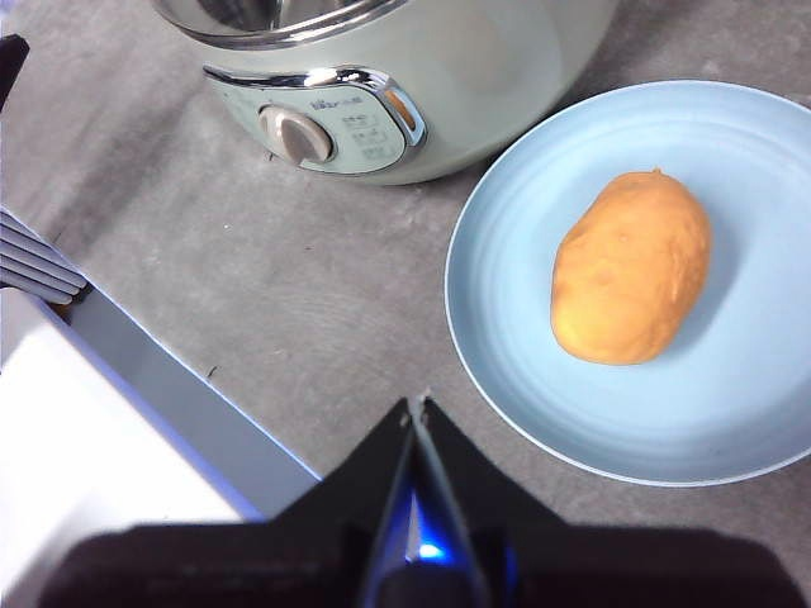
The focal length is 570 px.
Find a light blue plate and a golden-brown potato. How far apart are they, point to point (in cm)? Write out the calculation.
Light blue plate: at (747, 419), depth ≈ 24.8 cm
Golden-brown potato: at (630, 267), depth ≈ 23.5 cm
Gap across the image ≈ 8.5 cm
Depth gap = 24.8 − 23.5 = 1.3 cm
Distance = √(gap across the image² + depth gap²) = √(8.5² + 1.3²) = 8.6 cm
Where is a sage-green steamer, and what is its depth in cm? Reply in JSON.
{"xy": [508, 77], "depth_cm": 27.9}
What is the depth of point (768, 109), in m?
0.275
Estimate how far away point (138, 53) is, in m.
0.524
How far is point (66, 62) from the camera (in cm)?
56.7
